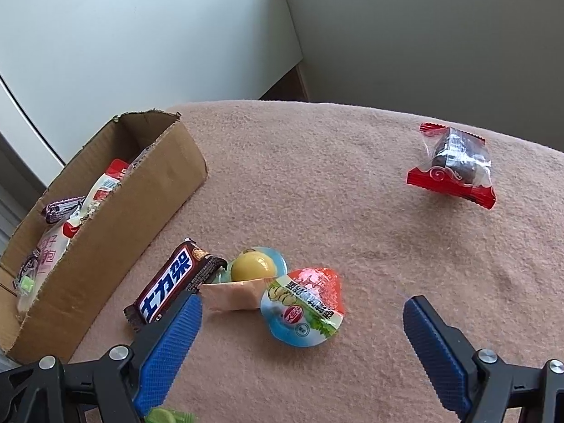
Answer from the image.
### Does the red-ended cake packet at (x=455, y=164) come after or before the image centre in a right-to-left scan?
before

### In a mirror-image copy of this picture, where would the red-ended cake packet at (x=455, y=164) be relative to the peach wrapper: left or right?
left

### If rows were numbered upward starting from the bottom edge, which of the red-ended cake packet at (x=455, y=164) or the peach wrapper would be in a lower-numbered row?
the peach wrapper

